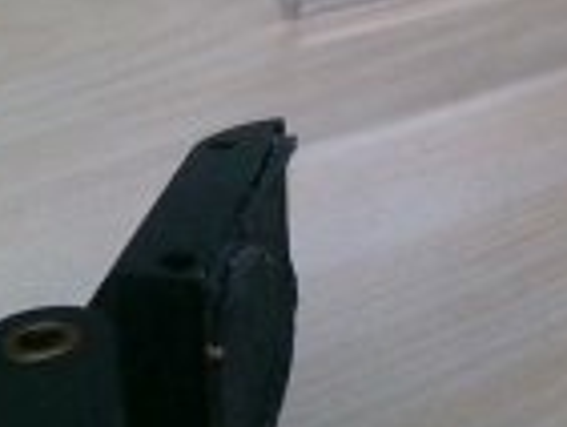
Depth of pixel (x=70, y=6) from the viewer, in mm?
I'd say 195 millimeters.
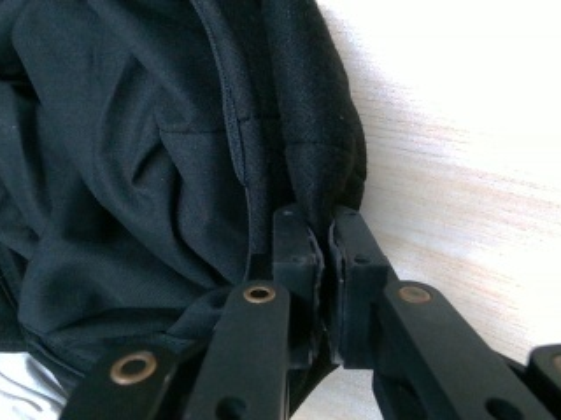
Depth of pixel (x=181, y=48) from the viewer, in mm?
I'd say 91 millimeters.
